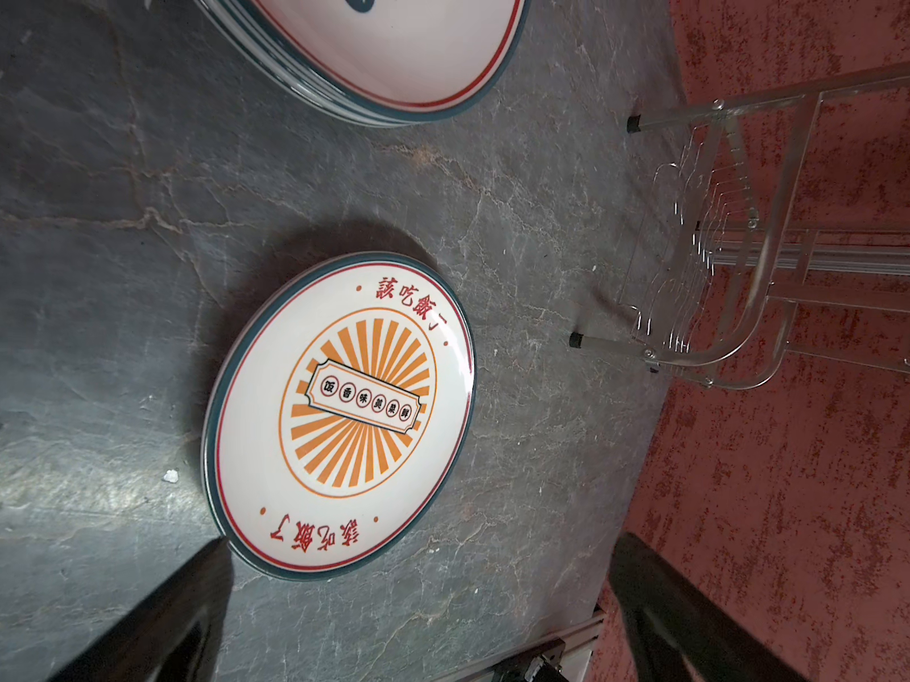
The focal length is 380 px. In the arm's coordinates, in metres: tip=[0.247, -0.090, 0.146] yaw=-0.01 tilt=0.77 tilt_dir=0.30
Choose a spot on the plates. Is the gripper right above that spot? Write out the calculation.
Plates: pixel (341, 413)
Spot straight below the gripper: (248, 401)
Gap right in the picture ≈ 0.052 m
Gap up in the picture ≈ -0.024 m
Picture right, in the arm's axes = (cos(yaw), sin(yaw)) = (cos(-0.01), sin(-0.01)) = (1.000, -0.010)
Picture up, in the arm's axes = (-sin(yaw), cos(yaw)) = (0.010, 1.000)
Move = gap right × picture right + gap up × picture up = 0.052 × (1.000, -0.010) + (-0.024) × (0.010, 1.000) = (0.052, -0.025) m
Goal = tip + move = (0.247, -0.090) + (0.052, -0.025) = (0.299, -0.115) m
Length of the move = √(0.052² + (-0.025)²) = 0.058 m
Lined up (within 0.02 m)? 0.058 ≥ 0.02, so no
